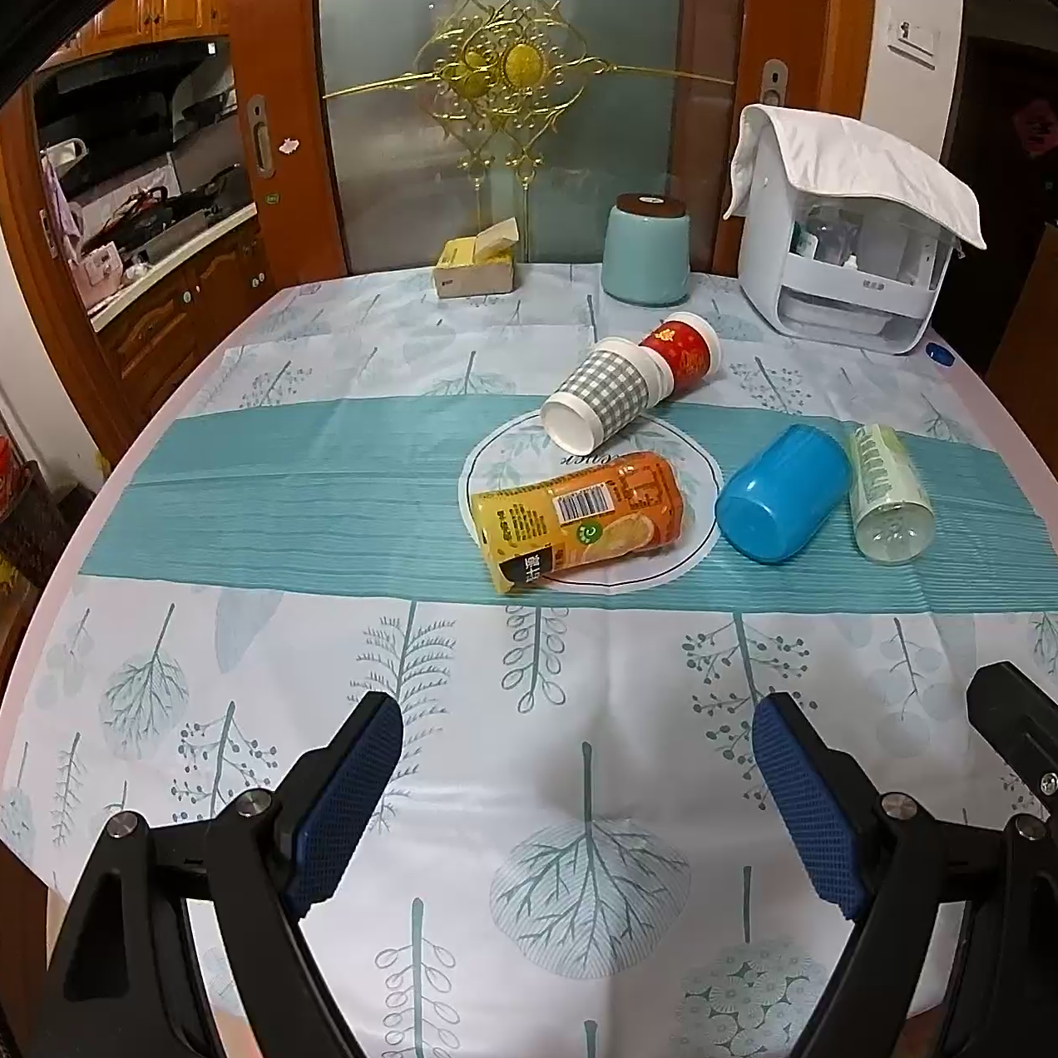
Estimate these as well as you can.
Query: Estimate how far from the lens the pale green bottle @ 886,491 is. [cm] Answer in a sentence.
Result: The pale green bottle @ 886,491 has a depth from the camera of 31.7 cm.
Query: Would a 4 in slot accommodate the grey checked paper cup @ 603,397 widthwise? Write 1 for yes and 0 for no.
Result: 1
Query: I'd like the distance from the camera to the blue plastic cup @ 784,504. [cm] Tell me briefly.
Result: The depth of the blue plastic cup @ 784,504 is 31.3 cm.
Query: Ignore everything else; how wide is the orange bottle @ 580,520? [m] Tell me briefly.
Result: For the orange bottle @ 580,520, the width is 0.058 m.
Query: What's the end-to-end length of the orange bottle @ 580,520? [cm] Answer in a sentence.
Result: The object referred to as the orange bottle @ 580,520 is roughly 12.8 cm long.
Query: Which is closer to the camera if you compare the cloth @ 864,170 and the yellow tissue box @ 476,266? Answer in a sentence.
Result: Of the cloth @ 864,170 and the yellow tissue box @ 476,266, the camera is closer to the cloth.
